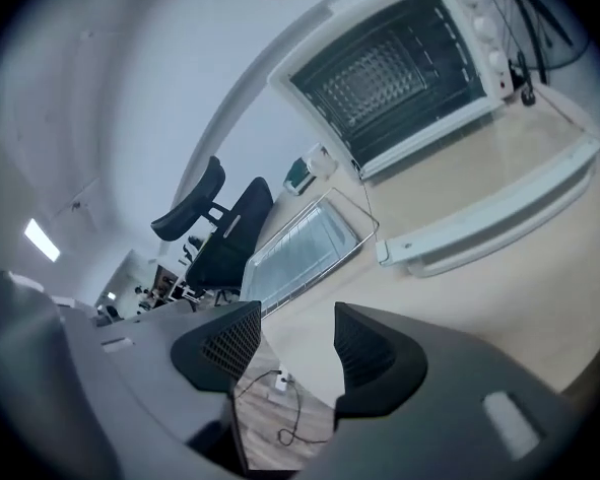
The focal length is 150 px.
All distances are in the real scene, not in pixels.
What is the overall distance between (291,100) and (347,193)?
0.22 m

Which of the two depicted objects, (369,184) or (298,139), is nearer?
(369,184)

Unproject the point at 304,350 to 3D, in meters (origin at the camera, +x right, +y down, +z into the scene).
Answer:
(0.007, 0.163, 0.201)

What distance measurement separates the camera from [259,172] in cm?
141.7

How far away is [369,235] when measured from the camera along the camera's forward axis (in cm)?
23.2

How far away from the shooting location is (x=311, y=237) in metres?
0.34

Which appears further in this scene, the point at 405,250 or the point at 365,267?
the point at 365,267

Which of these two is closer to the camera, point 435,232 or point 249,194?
point 435,232

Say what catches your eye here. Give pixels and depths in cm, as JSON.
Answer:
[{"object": "tray", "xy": [301, 244], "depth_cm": 35.3}]

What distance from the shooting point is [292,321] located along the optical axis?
0.816 ft

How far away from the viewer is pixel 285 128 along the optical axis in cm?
109.4

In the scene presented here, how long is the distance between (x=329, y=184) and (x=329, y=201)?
0.276 feet

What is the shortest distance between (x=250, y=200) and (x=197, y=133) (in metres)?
1.16

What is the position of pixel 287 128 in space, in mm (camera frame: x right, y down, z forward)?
(-98, -925, 1093)

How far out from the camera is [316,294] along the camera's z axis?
9.70 inches

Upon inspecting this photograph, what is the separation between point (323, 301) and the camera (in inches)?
9.01

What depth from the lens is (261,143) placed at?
3.951ft

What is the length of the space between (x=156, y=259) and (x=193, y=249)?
171.6 cm
